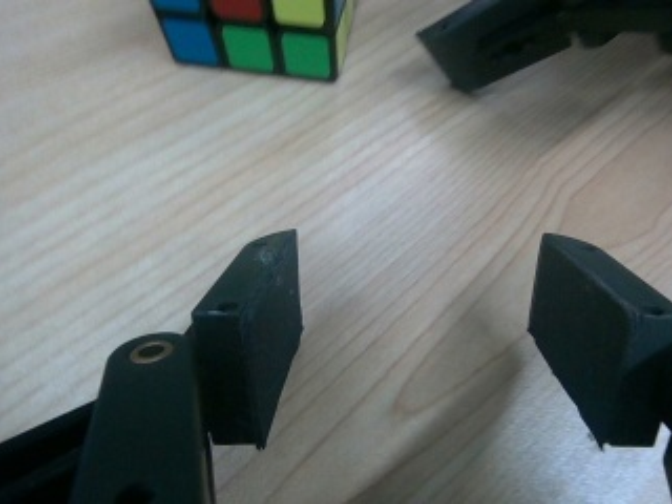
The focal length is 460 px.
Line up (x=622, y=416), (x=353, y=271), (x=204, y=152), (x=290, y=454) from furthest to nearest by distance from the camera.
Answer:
(x=204, y=152), (x=353, y=271), (x=290, y=454), (x=622, y=416)

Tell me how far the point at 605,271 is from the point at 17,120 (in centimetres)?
16.6

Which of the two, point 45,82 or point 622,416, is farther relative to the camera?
point 45,82

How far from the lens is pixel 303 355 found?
4.32 inches

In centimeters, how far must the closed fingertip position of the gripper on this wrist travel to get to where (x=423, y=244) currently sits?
1.5

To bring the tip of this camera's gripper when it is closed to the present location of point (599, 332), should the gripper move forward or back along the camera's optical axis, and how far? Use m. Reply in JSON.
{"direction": "back", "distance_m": 0.042}

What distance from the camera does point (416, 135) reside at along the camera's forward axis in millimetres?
141

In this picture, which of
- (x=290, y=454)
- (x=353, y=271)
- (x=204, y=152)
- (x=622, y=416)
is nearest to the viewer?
(x=622, y=416)

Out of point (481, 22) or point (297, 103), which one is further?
point (297, 103)

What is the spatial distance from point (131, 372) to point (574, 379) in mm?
72

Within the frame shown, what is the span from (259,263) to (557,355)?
5.9cm

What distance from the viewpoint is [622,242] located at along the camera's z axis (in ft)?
0.398

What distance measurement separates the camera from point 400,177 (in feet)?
0.438

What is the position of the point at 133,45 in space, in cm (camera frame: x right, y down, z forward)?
(-6.9, -7.1, 16.3)

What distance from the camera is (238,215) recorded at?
0.423 feet

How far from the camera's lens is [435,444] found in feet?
0.325

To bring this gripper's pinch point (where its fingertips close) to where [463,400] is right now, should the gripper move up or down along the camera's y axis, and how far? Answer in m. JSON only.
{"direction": "down", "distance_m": 0.027}

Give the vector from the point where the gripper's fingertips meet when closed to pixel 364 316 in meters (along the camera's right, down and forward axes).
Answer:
(-0.012, 0.008, 0.002)

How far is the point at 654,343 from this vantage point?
6.3cm

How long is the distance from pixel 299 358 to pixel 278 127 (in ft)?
0.240

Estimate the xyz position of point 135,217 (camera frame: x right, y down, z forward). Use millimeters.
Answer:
(-54, -9, 130)

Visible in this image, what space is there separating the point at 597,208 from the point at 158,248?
12.3 centimetres

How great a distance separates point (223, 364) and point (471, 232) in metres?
0.080

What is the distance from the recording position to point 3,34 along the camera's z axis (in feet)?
0.545

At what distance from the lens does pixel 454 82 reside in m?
0.143

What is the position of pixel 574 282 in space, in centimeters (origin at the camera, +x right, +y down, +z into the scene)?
(4.2, 0.5, 7.8)
